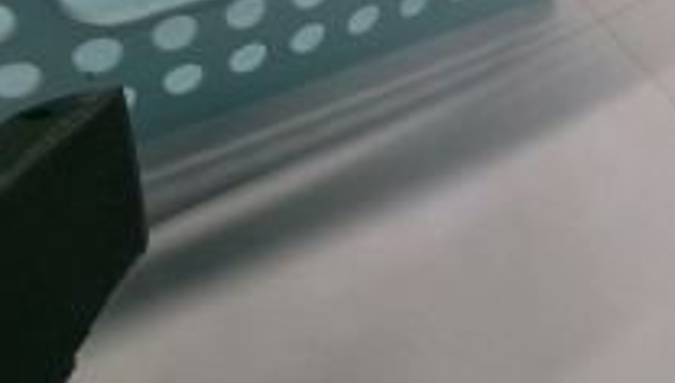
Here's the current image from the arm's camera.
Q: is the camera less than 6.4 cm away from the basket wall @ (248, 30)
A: Nope
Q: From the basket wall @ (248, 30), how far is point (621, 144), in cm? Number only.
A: 10.3
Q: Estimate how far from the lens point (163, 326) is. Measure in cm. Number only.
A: 15.6
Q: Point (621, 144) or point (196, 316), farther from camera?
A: point (621, 144)
